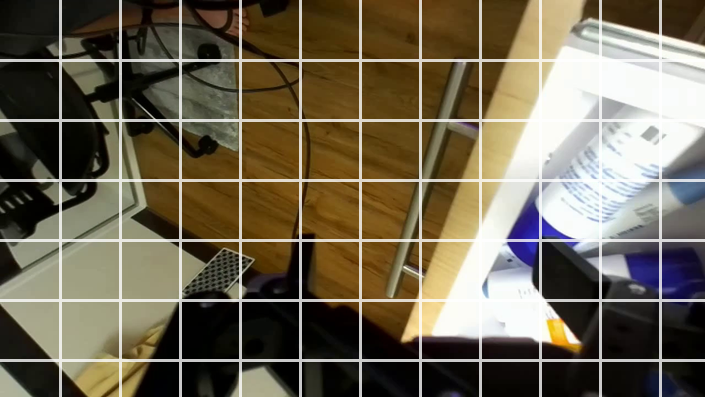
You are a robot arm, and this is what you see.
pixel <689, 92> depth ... 0.6 ft
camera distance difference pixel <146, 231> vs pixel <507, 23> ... 3.4 ft
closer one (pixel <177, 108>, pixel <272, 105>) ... pixel <272, 105>
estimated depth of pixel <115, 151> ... 5.6 ft
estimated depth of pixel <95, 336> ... 5.1 ft
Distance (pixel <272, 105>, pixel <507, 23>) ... 2.3 ft
